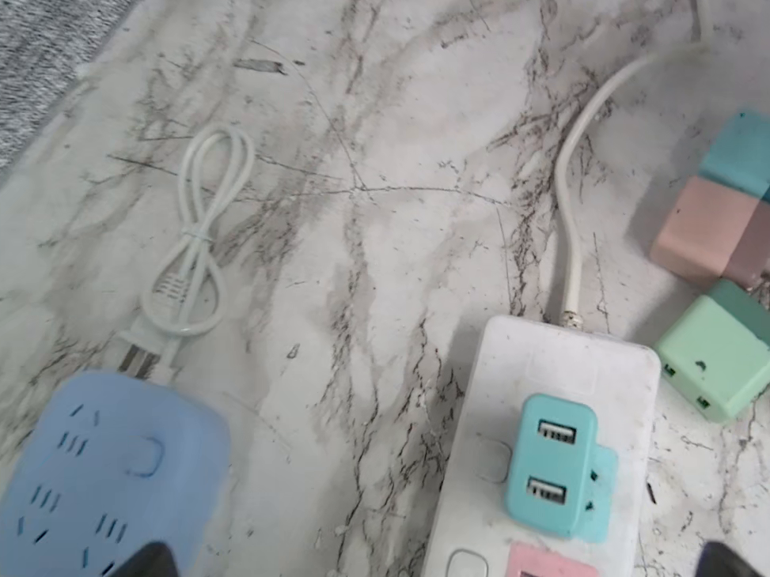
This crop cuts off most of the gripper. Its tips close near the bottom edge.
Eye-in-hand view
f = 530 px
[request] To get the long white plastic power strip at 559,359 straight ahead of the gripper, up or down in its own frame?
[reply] For pointing at the long white plastic power strip at 559,359, the required vertical shift in the gripper's own frame is down.
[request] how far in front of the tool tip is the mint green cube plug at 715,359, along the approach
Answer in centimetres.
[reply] About 11.7 centimetres.
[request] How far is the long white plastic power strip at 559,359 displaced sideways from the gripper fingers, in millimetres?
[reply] Should be 58 millimetres right.
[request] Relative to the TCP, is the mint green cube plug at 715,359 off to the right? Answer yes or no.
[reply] yes
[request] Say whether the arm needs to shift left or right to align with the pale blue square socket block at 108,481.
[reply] Left, that's it.
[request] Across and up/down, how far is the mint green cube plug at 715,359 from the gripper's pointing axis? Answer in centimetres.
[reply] Aligning the claw with the mint green cube plug at 715,359 in gripper coordinates takes 12.0 centimetres right and 4.2 centimetres down.
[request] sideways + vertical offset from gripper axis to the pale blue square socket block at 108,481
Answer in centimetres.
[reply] To line the gripper up with the pale blue square socket block at 108,481 in its own frame, it should move 14.3 centimetres left and 10.2 centimetres down.
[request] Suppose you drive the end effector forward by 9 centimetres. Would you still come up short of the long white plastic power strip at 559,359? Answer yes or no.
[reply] yes
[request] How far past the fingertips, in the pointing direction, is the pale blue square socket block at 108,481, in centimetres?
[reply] The pale blue square socket block at 108,481 is 11.2 centimetres ahead.
